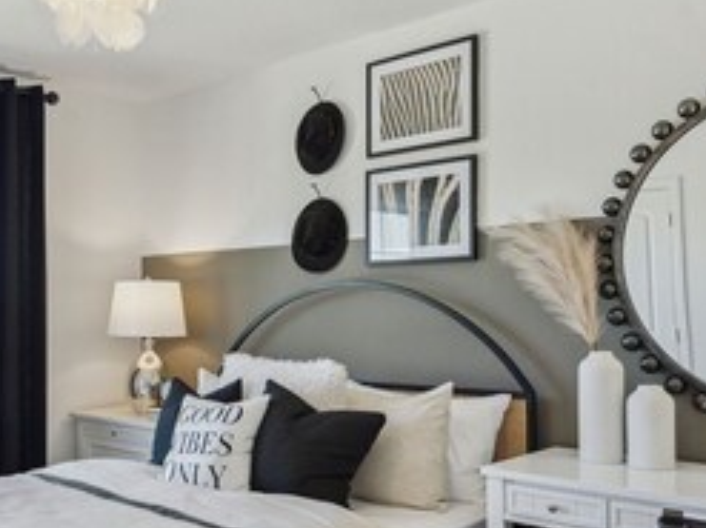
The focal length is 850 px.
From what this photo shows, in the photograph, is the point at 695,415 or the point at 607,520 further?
the point at 695,415

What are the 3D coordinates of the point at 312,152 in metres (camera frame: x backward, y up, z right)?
(-4.03, 0.51, -0.21)

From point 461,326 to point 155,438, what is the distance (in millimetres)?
1319

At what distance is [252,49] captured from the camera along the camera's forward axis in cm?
402

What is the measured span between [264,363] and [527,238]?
4.18 ft

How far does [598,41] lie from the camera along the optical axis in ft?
10.9

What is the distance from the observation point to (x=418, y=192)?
12.2 ft

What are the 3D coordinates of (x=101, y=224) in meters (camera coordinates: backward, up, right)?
(-4.65, 0.23, -1.42)

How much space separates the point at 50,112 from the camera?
14.5 ft

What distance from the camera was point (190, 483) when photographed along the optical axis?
295 cm

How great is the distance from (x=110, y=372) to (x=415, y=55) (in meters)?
2.40

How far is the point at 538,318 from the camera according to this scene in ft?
11.1

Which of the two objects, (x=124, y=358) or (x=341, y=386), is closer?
(x=341, y=386)

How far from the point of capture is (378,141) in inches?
151

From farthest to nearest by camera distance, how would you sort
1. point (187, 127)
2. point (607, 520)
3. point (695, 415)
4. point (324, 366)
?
point (187, 127)
point (324, 366)
point (695, 415)
point (607, 520)

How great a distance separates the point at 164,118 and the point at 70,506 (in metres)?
2.70

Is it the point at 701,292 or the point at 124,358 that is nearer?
the point at 701,292

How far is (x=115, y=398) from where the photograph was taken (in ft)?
15.5

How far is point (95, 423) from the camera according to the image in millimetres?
4247

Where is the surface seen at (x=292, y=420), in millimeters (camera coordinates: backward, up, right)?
(-3019, -564, -223)

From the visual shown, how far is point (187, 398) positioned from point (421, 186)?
1324mm

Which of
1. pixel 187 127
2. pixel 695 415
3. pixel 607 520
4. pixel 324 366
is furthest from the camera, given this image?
pixel 187 127

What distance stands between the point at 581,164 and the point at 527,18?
24.1 inches
